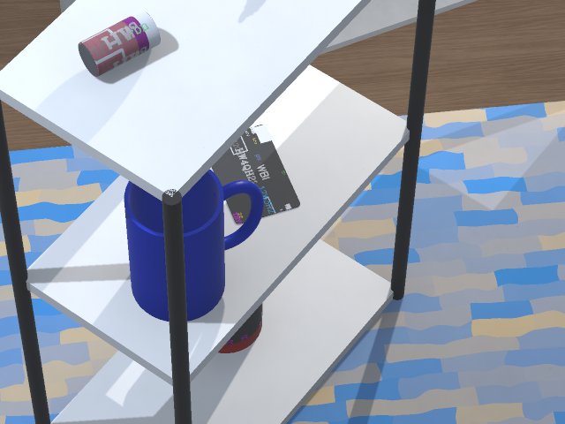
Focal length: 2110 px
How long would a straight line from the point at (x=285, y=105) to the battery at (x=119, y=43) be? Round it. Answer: 0.3 m
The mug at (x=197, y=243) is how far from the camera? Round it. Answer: 1.5 m
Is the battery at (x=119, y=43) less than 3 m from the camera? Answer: Yes
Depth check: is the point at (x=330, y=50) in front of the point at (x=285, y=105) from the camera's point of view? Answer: No
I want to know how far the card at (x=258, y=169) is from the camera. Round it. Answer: 1.7 m
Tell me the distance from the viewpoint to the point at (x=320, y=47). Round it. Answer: 1.4 m
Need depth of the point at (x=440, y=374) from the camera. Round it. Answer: 1.9 m
